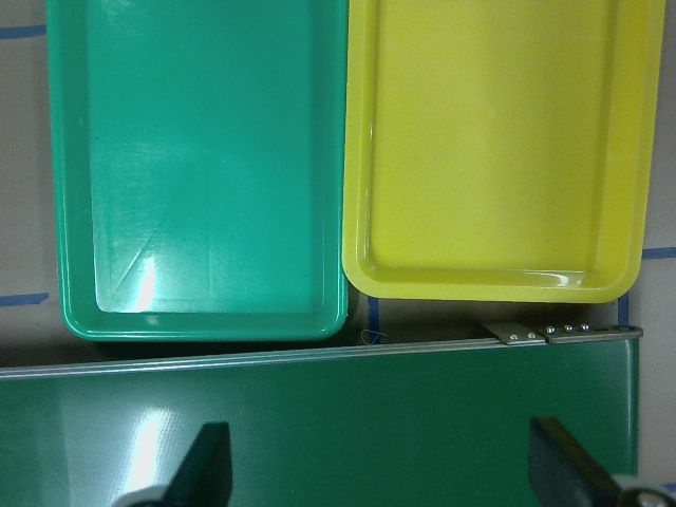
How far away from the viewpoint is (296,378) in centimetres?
39.3

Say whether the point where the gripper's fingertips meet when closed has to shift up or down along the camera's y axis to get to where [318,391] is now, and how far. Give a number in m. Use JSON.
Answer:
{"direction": "down", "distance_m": 0.052}

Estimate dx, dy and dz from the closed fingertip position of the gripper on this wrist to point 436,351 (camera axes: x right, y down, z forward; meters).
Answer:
(0.066, 0.020, 0.235)

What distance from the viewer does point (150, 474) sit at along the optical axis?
39.6 centimetres

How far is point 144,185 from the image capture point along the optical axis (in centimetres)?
44.1

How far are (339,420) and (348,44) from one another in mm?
309

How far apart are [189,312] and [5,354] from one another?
0.584ft

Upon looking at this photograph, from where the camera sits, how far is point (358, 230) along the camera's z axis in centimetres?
42.5

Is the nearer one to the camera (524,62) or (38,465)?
(38,465)

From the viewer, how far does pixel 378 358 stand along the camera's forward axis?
0.394 m

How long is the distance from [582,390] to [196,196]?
1.210 feet

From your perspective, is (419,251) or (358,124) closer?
(358,124)

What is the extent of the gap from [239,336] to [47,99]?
0.884 feet

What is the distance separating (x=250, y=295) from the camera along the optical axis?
0.456 meters

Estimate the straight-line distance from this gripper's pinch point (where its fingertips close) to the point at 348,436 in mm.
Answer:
255

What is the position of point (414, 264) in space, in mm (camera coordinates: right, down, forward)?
(70, 9, 456)

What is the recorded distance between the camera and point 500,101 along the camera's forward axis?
1.444 feet

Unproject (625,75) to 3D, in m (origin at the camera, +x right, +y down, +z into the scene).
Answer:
(0.252, -0.158, 0.430)

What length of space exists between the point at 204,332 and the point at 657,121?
0.453 m

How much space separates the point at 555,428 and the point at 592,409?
31.7cm

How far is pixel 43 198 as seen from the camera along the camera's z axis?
1.449 ft

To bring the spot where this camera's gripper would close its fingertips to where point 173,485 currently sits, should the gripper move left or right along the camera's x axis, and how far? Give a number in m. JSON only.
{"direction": "left", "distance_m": 0.050}

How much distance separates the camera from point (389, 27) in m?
0.430

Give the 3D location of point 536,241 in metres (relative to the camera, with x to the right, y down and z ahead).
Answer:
(0.183, -0.013, 0.456)

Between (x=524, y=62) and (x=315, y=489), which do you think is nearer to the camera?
(x=315, y=489)
